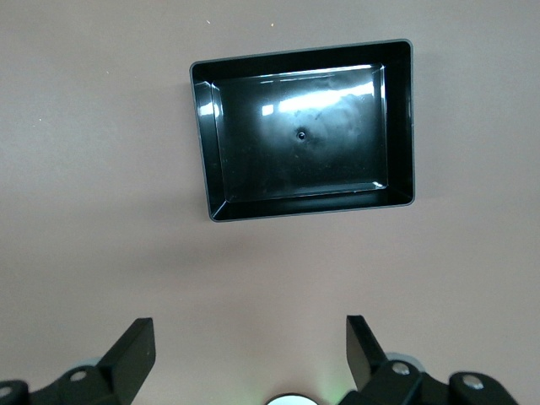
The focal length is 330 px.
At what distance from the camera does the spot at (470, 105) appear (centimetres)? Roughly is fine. 56
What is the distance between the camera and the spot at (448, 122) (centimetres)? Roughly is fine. 57
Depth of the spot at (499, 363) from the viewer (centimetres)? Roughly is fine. 66
